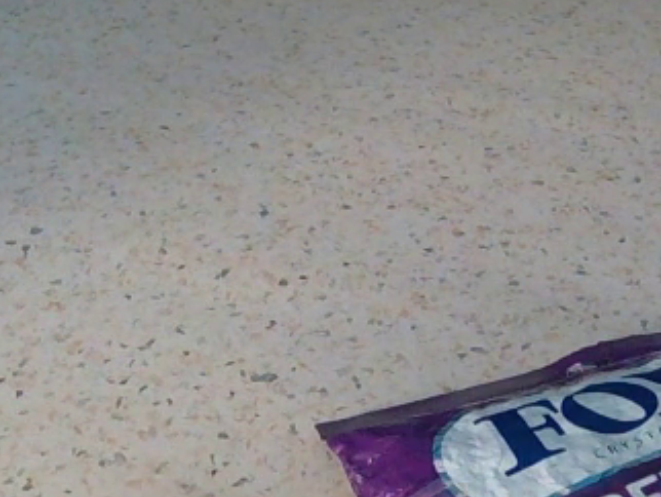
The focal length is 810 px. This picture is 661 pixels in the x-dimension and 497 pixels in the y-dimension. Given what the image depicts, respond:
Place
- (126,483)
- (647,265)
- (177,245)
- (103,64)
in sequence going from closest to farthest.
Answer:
(126,483), (647,265), (177,245), (103,64)

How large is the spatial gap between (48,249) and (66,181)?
1.50 inches

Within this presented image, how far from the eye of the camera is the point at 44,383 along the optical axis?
234 mm

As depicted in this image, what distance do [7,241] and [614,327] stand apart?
0.661 feet

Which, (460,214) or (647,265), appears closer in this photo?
(647,265)

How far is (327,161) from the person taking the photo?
304mm

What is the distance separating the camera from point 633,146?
0.298m

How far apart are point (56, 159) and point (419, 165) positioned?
0.138 metres

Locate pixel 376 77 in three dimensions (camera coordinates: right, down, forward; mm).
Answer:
(20, -72, 348)

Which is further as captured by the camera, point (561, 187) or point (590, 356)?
point (561, 187)

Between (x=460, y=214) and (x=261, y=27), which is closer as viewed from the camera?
(x=460, y=214)

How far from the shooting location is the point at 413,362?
22.8 centimetres

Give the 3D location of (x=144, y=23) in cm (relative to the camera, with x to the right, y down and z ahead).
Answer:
(-8.7, -10.6, 39.8)

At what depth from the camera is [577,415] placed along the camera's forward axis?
17.3cm

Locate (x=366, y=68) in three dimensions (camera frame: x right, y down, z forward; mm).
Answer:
(16, -77, 354)

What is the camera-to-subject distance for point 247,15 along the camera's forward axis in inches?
15.73

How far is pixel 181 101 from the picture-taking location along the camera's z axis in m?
0.343

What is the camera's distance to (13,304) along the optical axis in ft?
0.850

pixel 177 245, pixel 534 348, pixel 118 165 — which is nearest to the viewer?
pixel 534 348

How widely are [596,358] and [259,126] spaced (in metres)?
0.170

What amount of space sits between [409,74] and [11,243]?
0.563 ft

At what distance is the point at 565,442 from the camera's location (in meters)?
0.166

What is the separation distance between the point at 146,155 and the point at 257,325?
10.4cm
